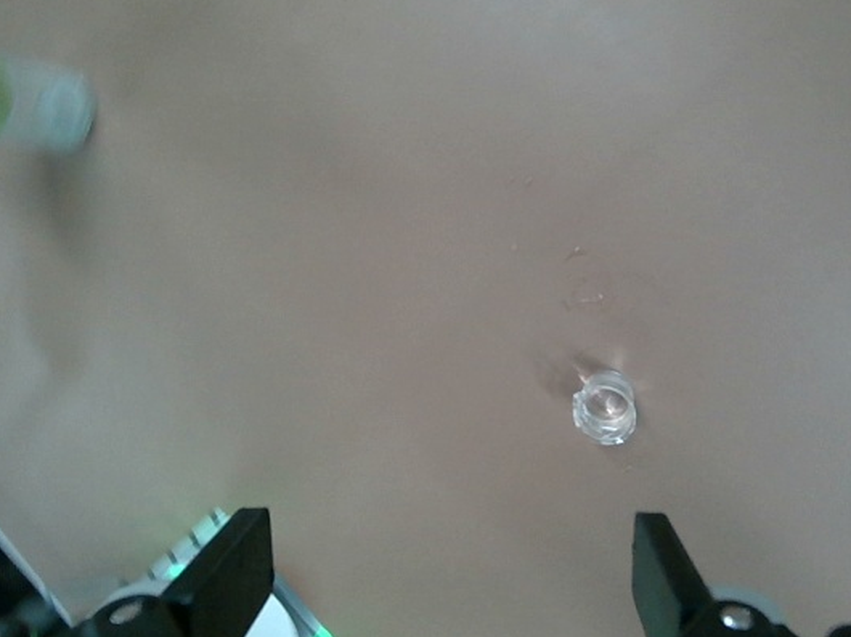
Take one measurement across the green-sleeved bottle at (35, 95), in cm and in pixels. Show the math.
Actual size ≈ 7.9 cm
Edge pixels: (28, 145), (40, 63)
Size in the image = √((40 − 28)² + (145 − 63)²) = 83 px
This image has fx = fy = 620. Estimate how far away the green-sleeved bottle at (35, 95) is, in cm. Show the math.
Depth = focal length × actual size ÷ size in the image = 620 × 7.9 ÷ 83 = 59.0 cm
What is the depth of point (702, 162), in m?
0.499
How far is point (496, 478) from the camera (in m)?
0.579
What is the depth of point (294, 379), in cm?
61.3
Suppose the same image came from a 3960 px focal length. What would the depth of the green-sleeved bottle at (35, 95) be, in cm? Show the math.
Depth = focal length × actual size ÷ size in the image = 3960 × 7.9 ÷ 83 = 376.9 cm
